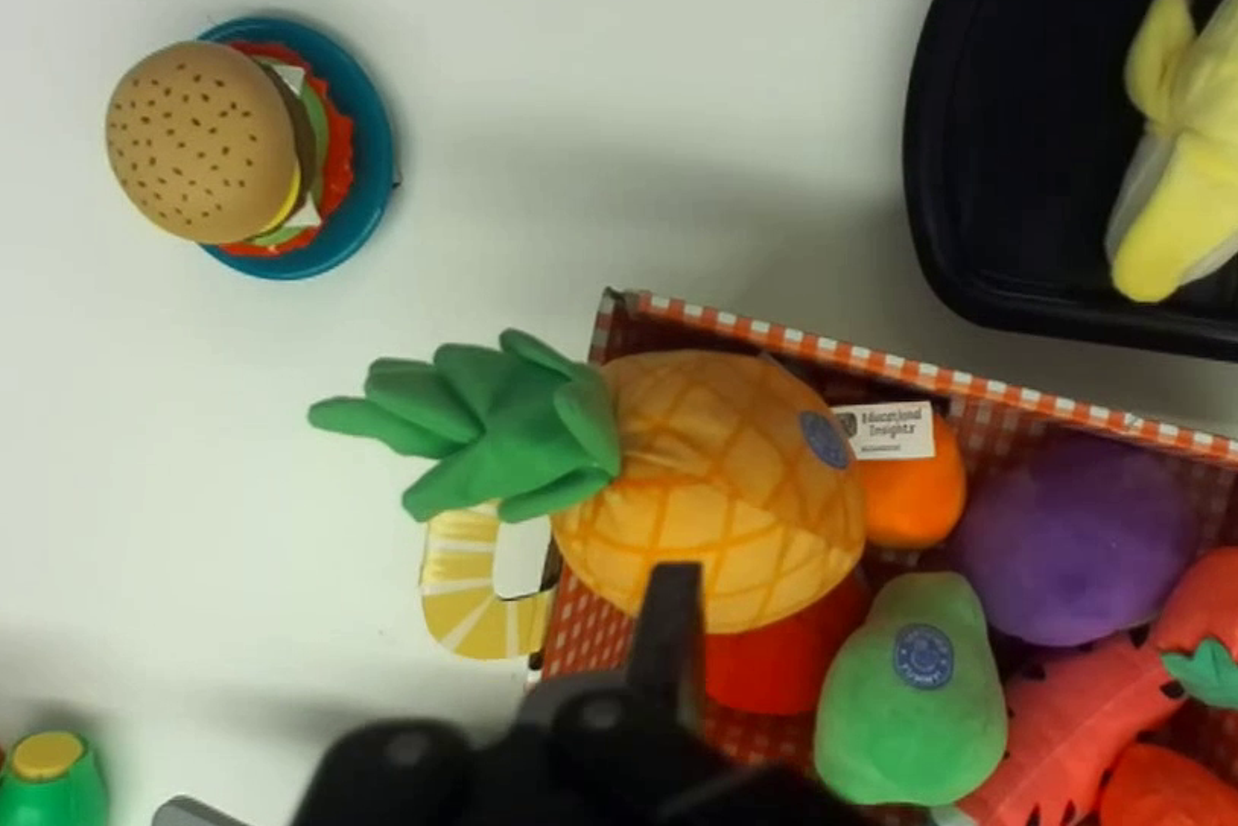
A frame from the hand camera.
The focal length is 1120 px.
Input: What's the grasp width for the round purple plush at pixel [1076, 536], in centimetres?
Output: 8 centimetres
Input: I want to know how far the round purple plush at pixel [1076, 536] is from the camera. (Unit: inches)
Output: 15 inches
